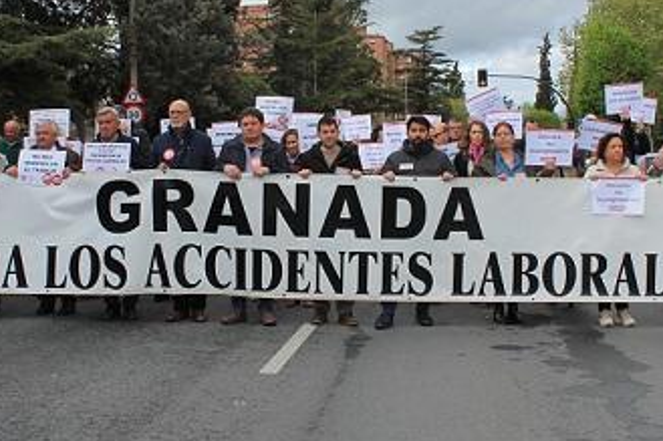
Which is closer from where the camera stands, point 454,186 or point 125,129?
point 454,186

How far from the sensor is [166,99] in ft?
132

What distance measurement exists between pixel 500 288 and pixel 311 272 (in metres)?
1.69

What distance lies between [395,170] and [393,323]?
1.40 metres

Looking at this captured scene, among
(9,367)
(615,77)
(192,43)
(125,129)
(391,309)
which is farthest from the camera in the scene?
(615,77)

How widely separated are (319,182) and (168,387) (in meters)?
3.21

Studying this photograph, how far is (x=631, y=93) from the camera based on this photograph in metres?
14.8

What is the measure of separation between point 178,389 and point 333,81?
192 ft

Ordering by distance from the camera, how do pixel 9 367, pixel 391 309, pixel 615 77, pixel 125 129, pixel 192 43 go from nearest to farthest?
pixel 9 367 < pixel 391 309 < pixel 125 129 < pixel 192 43 < pixel 615 77

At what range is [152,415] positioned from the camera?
6346 millimetres

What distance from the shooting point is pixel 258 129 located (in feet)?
33.1

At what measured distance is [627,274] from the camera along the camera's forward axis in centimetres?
972

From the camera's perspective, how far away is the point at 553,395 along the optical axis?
6935mm

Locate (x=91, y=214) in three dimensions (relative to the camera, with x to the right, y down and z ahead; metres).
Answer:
(-2.16, -0.06, 9.86)

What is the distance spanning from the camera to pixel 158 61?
3845cm

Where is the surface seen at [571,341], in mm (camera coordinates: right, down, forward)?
(1938, 974, 8906)

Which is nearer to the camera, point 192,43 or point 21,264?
point 21,264

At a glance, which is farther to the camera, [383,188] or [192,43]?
[192,43]

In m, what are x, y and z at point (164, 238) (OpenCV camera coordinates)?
(-1.49, 0.16, 9.76)

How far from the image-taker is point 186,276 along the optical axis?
973 centimetres

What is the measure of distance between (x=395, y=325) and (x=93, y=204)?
2922 millimetres

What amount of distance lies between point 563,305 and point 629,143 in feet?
16.1

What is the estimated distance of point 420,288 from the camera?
9749 millimetres
